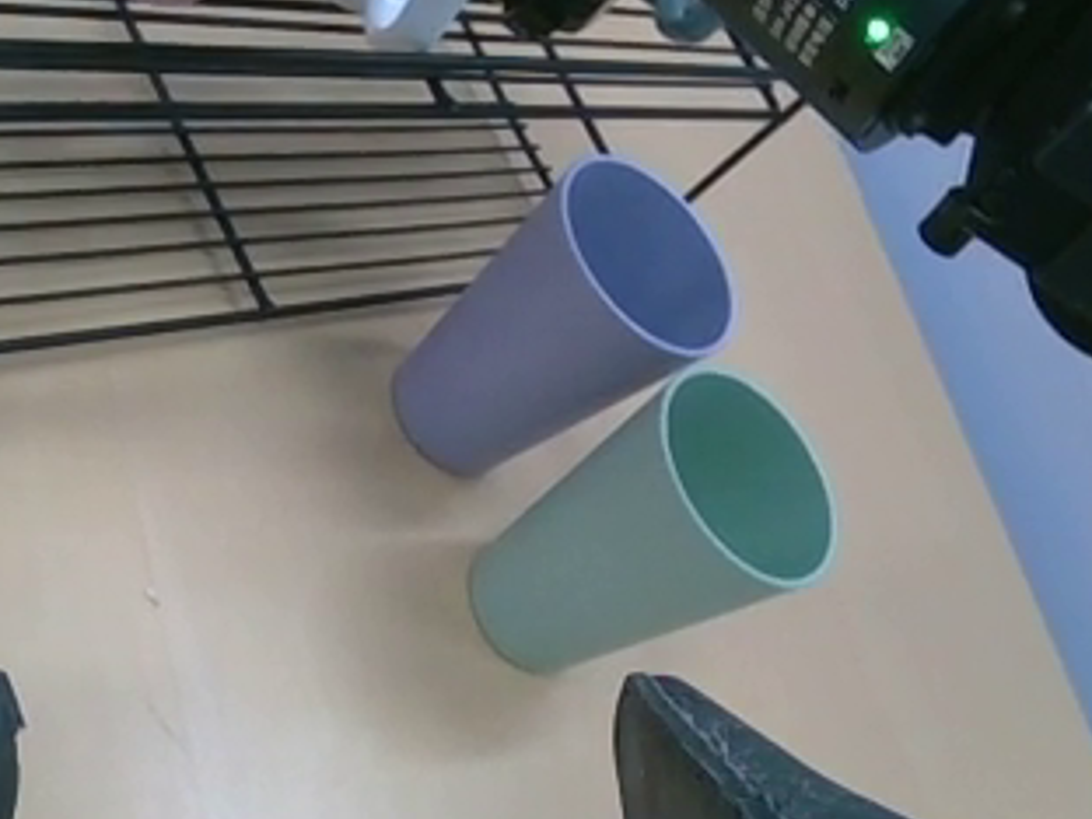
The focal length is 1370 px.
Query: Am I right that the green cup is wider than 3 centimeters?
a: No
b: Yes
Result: b
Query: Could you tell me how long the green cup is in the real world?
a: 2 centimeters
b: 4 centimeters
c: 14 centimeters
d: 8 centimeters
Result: c
